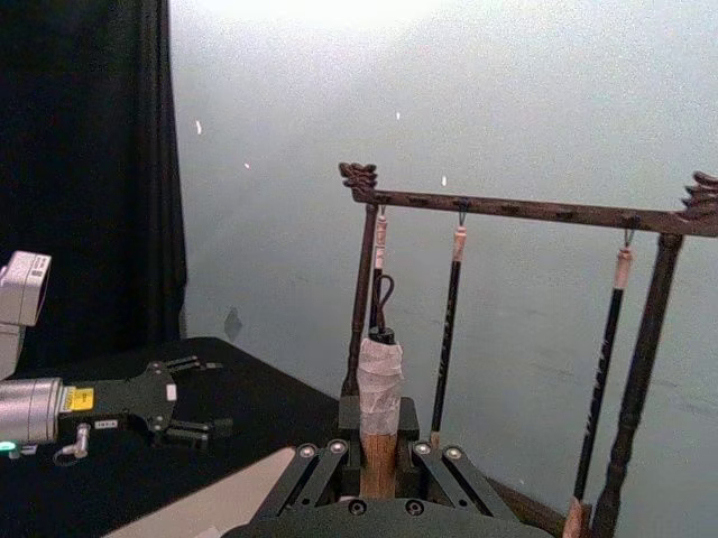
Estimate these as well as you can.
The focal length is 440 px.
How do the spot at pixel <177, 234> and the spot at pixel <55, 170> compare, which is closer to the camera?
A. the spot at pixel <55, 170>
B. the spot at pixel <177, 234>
A

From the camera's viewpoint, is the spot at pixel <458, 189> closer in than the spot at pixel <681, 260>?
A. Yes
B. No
B

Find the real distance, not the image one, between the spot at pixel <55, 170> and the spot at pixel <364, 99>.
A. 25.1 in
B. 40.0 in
A

